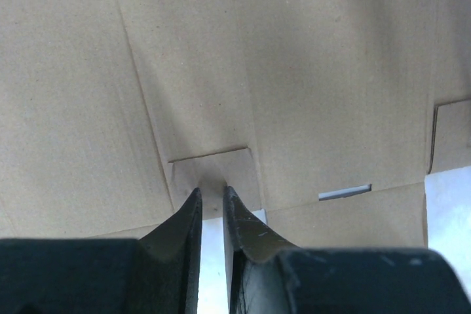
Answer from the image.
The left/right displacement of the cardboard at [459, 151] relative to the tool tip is 0.13 m to the right.
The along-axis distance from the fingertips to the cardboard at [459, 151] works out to 0.02 m.
